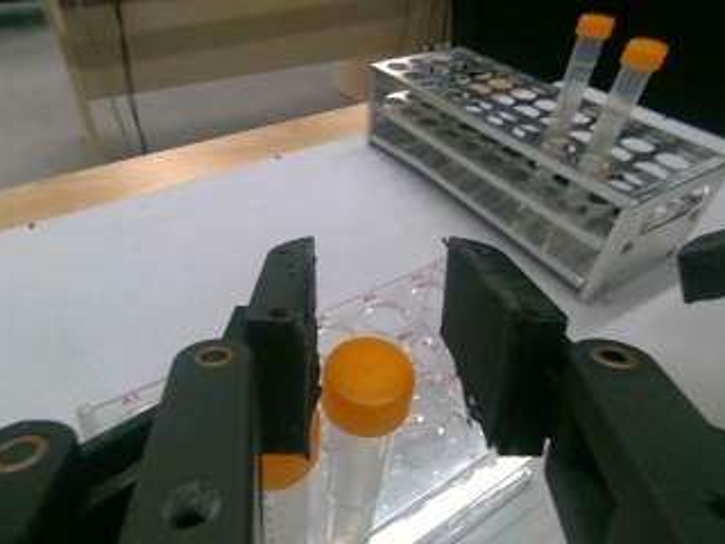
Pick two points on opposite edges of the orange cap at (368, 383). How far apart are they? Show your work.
Physical span ≈ 2.1 cm
Opposite edges: (368, 338), (368, 436)
Span in pixels = 436 - 338 = 98 px
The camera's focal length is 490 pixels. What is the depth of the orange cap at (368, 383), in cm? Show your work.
Depth = focal length * physical span / span in pixels = 490 * 2.1 / 98 = 10.5 cm
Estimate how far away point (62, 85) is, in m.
2.440
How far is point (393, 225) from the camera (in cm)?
35.6
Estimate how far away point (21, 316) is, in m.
0.280
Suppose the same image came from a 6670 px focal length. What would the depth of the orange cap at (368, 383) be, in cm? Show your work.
Depth = focal length * physical span / span in pixels = 6670 * 2.1 / 98 = 142.9 cm
